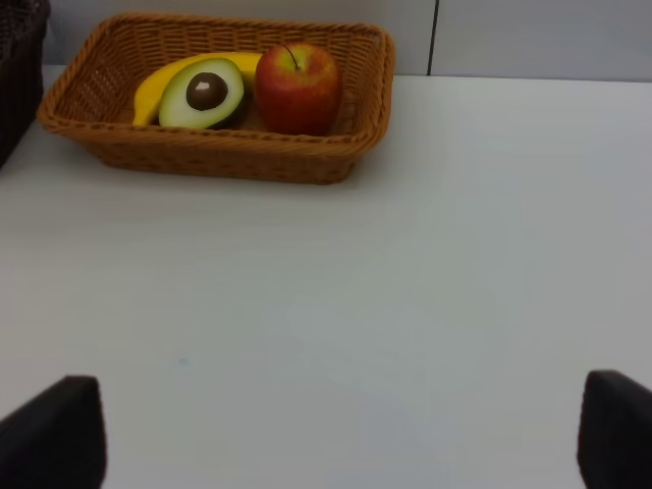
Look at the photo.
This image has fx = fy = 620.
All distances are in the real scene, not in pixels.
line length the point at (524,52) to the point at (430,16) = 11.2 cm
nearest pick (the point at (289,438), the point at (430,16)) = the point at (289,438)
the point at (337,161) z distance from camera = 53.4 cm
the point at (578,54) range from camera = 67.9 cm
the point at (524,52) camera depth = 68.0 cm
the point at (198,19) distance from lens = 65.2 cm
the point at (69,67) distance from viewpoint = 58.1 cm
